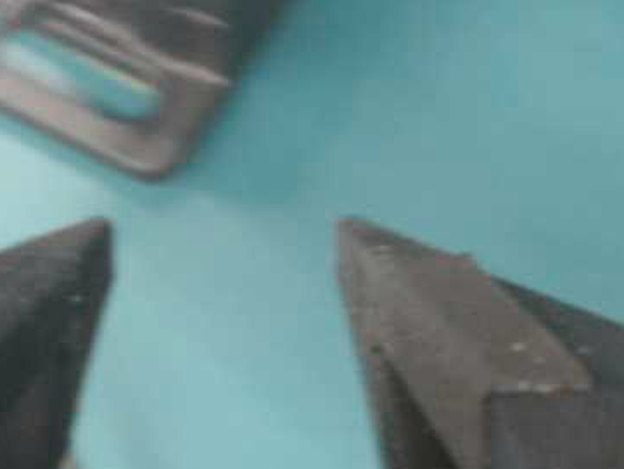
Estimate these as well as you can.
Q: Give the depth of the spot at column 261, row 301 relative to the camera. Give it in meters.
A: Approx. 0.315 meters
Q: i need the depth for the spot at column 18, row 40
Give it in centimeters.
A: Approx. 33.0 centimeters
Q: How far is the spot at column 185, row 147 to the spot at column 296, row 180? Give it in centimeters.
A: Approx. 3.5 centimeters
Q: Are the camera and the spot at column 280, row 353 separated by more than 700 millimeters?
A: Nope
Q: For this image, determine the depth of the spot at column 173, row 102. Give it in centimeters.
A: Approx. 31.7 centimeters
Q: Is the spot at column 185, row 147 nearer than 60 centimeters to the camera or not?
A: Yep
